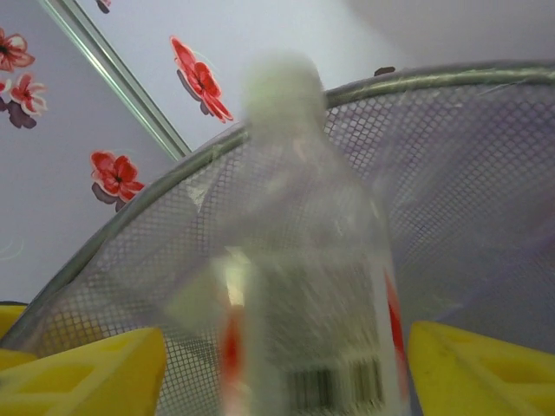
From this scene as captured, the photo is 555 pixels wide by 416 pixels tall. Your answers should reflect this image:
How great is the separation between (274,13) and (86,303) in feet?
0.814

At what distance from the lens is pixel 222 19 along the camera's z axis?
316mm

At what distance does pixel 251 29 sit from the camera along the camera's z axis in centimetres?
30.0

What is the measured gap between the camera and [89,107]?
0.549 meters

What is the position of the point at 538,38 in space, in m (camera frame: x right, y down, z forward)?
(0.132, -0.087, 0.172)

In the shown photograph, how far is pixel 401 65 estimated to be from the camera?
0.762 ft

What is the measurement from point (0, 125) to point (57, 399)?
0.580 meters

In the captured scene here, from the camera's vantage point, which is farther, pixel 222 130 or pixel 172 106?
pixel 172 106

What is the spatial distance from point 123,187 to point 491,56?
0.590 m

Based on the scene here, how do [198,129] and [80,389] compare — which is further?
[198,129]

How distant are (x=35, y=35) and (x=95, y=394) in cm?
60.1

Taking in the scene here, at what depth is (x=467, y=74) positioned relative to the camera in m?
0.132

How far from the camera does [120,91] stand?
56.4cm

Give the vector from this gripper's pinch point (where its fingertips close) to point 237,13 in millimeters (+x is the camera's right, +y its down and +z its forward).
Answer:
(-40, -210, 205)

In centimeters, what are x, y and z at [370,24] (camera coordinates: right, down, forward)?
(6.1, -12.4, 22.5)

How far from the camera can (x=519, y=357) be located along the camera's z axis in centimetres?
7.0

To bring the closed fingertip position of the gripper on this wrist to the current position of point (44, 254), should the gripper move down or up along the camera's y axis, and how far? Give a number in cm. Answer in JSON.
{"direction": "down", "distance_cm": 4.0}

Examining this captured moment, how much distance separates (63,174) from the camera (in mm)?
548

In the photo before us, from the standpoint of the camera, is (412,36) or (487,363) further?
(412,36)

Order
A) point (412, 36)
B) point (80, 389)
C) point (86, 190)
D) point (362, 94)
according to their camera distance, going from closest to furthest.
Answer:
point (80, 389), point (362, 94), point (412, 36), point (86, 190)

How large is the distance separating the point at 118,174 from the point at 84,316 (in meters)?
0.508

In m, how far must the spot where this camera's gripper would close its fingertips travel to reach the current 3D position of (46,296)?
0.116

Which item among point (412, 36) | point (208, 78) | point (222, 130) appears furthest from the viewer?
point (222, 130)

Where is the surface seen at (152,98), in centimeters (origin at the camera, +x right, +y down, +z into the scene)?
(-21.9, -18.9, 57.6)

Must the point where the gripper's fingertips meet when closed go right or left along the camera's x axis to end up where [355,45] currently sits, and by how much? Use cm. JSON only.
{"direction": "right", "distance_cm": 5.3}

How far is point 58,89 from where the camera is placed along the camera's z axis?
516mm

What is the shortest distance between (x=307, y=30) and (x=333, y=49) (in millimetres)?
26
